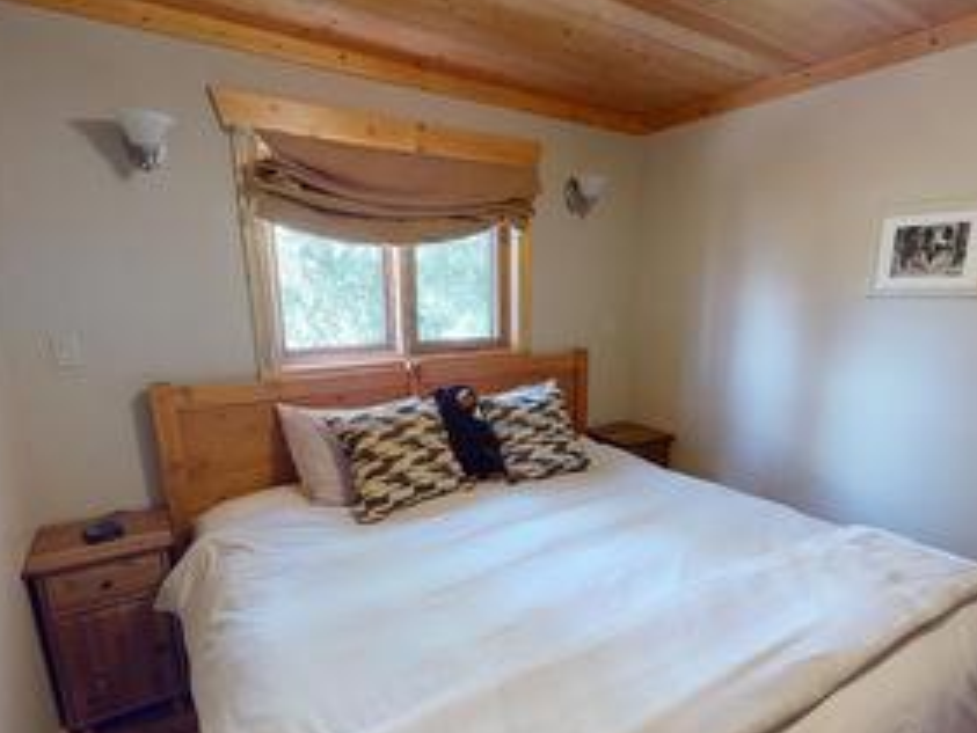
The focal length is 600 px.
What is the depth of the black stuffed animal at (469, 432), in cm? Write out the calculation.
Opposite edges: (452, 385), (488, 480)
Actual size ≈ 40.3 cm
Apparent size = √((488 - 452)² + (480 - 385)²) = 102 px
Distance = focal length × actual size / apparent size = 600 × 40.3 / 102 = 237.1 cm
